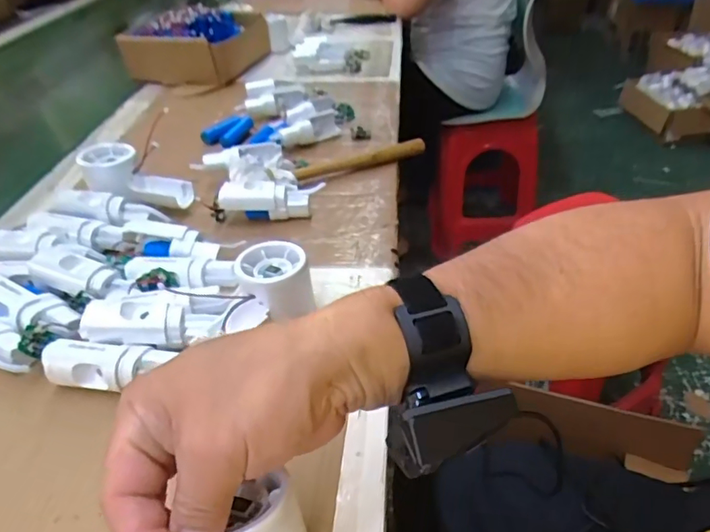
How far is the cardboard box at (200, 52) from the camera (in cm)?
90.3
